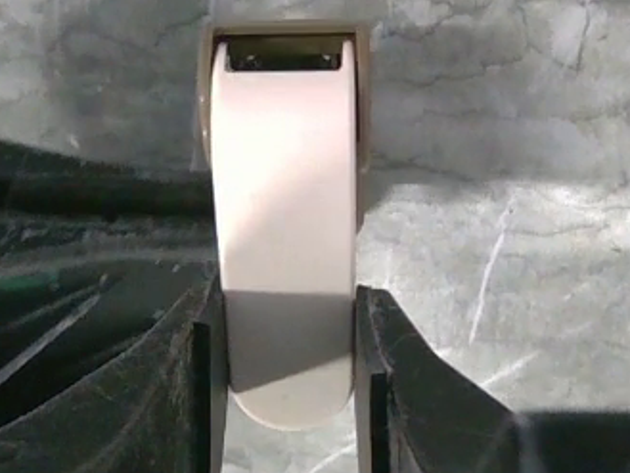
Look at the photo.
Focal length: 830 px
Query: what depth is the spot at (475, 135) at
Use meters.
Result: 0.165 m
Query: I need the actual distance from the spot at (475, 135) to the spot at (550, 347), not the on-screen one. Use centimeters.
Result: 5.3 cm
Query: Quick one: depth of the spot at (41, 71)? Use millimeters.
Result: 212 mm
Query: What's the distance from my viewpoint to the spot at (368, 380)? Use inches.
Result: 4.0 in
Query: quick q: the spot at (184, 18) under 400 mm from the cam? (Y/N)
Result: Y
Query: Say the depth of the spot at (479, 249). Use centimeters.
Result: 18.0 cm
